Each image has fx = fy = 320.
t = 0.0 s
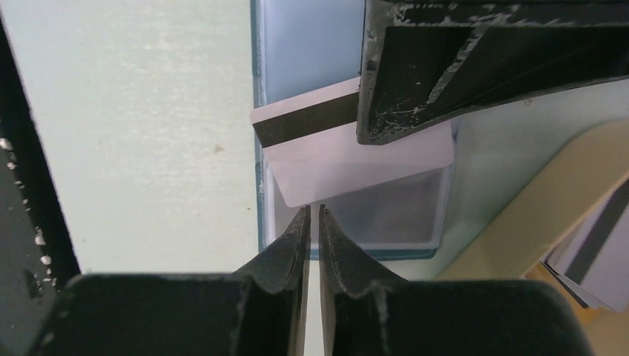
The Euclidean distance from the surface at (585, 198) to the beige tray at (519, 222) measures 3.1 centimetres.
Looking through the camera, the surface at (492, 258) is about 16.4 centimetres away.
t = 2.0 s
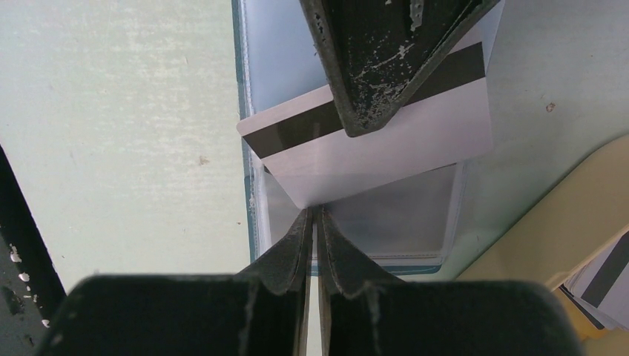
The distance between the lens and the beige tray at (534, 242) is 14.9 centimetres.
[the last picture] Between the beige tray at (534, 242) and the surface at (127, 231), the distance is 19.9 centimetres.
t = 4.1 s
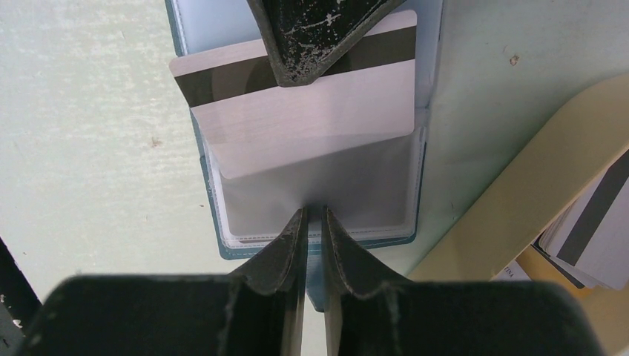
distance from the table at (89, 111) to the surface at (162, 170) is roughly 3.7 centimetres
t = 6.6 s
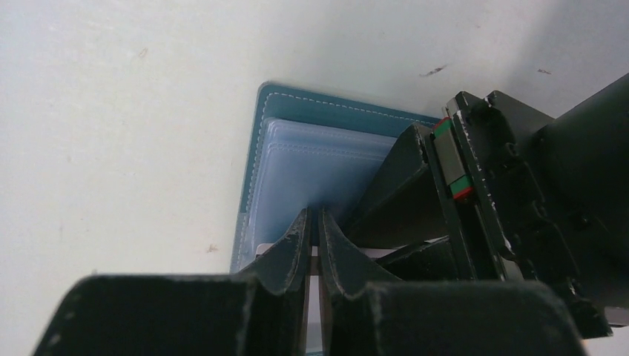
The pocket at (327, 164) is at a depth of 14.9 centimetres.
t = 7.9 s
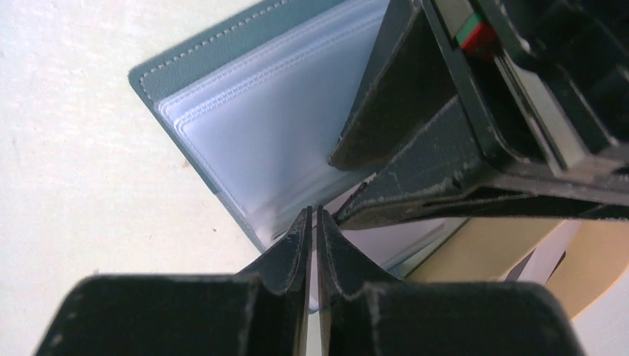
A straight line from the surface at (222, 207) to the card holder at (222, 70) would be 6.2 centimetres long.
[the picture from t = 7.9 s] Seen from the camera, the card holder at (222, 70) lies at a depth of 12.2 centimetres.
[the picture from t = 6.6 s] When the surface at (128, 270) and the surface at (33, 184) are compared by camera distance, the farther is the surface at (128, 270).
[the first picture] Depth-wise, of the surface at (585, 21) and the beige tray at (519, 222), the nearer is the surface at (585, 21).
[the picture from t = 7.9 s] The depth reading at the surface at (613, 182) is 6.9 centimetres.
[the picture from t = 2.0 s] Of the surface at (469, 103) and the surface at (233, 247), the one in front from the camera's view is the surface at (469, 103).
